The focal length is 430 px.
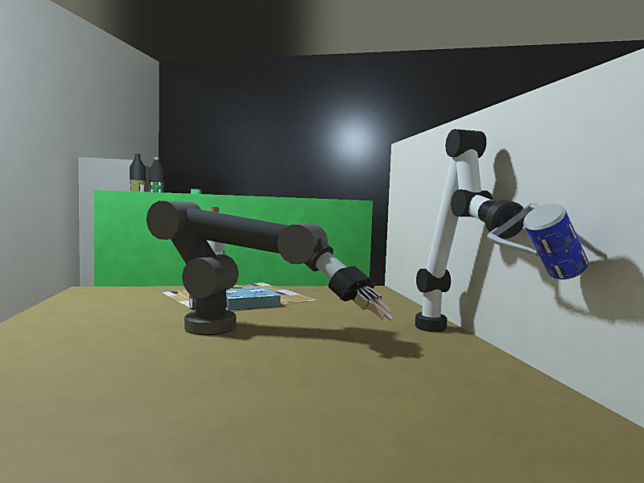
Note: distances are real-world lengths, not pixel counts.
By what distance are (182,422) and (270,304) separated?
71.1 cm

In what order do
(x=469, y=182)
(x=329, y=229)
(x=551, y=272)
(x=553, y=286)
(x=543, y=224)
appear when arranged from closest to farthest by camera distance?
(x=543, y=224) → (x=551, y=272) → (x=553, y=286) → (x=469, y=182) → (x=329, y=229)

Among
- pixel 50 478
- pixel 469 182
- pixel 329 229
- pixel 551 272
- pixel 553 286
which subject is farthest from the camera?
pixel 329 229

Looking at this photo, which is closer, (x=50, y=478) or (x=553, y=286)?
(x=50, y=478)

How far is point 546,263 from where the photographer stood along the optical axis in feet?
2.428

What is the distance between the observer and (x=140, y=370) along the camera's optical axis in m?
0.800

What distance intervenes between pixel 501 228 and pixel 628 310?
25.3 centimetres

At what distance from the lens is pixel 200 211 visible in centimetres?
107.6

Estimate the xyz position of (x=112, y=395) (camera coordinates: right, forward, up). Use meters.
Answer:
(-0.340, 0.695, -0.250)

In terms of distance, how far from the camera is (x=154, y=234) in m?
1.058

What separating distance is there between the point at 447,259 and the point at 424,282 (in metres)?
0.082

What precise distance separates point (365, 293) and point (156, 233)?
0.531 m

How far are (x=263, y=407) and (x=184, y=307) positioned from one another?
27.73 inches

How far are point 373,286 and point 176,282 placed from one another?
1.146 meters

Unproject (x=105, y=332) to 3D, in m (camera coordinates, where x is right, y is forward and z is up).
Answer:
(-0.517, 1.025, -0.216)

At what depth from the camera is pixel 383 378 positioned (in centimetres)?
80.3

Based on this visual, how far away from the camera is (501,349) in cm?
99.6

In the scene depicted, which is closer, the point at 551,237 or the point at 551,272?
the point at 551,237

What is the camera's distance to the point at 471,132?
3.233ft

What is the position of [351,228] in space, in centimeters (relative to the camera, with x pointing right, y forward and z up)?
(13.8, 201.4, 6.2)

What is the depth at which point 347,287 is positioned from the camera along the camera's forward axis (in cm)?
94.7

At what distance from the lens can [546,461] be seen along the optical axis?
552 millimetres
